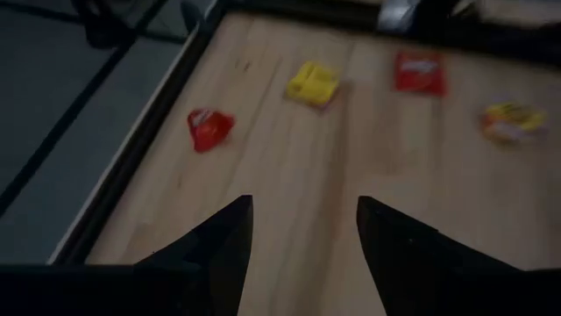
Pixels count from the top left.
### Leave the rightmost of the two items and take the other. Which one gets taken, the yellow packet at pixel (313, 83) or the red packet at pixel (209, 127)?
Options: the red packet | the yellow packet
the red packet

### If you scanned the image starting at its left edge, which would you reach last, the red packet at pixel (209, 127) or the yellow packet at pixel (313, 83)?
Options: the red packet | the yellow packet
the yellow packet

